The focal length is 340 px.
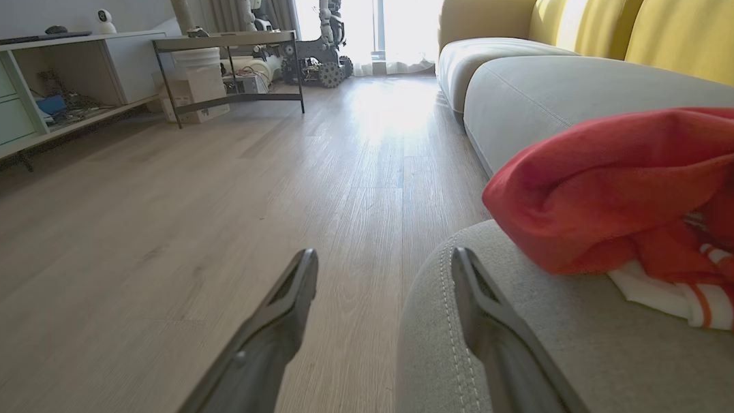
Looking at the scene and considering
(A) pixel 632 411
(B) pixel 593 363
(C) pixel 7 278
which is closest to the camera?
(A) pixel 632 411

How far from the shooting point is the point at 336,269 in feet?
2.650

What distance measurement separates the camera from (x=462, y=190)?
1122 mm

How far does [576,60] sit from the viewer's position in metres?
1.028

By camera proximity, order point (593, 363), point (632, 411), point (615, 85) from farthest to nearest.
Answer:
point (615, 85)
point (593, 363)
point (632, 411)

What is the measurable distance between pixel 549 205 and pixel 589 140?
35 millimetres

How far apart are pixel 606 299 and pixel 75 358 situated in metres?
0.842

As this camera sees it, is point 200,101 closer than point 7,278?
No

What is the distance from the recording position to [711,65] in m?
0.848

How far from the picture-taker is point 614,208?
0.491 ft

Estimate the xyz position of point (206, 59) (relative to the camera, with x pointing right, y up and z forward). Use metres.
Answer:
(-0.998, 0.916, 2.139)

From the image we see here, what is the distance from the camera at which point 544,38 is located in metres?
2.020

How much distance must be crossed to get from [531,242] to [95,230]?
4.173 ft

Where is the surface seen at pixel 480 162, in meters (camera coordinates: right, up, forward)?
(0.446, 0.172, 1.320)

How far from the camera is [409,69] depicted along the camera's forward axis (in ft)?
11.828

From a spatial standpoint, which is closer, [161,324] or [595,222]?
[595,222]

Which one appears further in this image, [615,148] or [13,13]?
[13,13]

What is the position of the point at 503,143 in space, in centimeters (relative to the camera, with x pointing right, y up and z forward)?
(35.0, 16.1, 85.3)

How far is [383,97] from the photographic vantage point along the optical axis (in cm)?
257.9

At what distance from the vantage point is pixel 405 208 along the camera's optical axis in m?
1.039

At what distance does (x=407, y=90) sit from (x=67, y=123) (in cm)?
212.9

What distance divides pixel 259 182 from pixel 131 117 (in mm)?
1773

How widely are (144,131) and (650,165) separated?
97.45 inches
